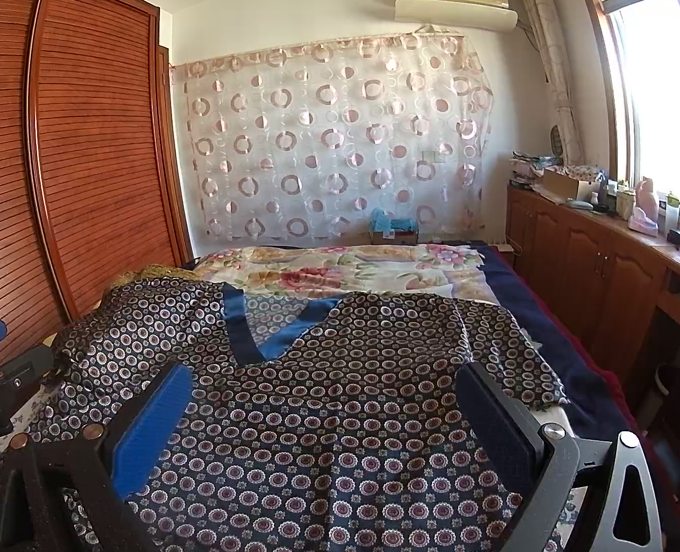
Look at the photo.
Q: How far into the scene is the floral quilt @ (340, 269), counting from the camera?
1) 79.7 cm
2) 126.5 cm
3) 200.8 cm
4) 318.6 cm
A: 2
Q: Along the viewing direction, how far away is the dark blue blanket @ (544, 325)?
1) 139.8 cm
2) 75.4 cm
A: 2
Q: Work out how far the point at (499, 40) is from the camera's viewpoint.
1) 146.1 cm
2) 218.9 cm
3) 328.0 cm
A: 1
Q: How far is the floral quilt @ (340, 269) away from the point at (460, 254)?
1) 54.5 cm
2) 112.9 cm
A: 1
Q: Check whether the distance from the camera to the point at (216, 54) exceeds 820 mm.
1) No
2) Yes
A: 2
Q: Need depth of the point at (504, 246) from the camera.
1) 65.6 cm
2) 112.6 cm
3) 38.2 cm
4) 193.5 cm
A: 4
